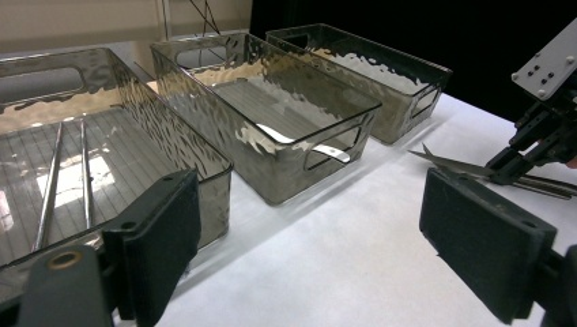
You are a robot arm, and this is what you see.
**Question:** What is the true 3D distance from point [178, 105] to point [146, 89]? No need to be exact. Reply in plain English.
**Answer:** approx 0.07 m

**Question:** Tell me the distance between the camera and point [536, 132]. No need to be exact. Reply in plain English.
**Answer:** It's 0.34 m away.

**Question:** how far away is point [536, 132] from point [251, 83]
No need to be exact. Reply in plain English.
**Answer:** The distance is about 0.40 m.

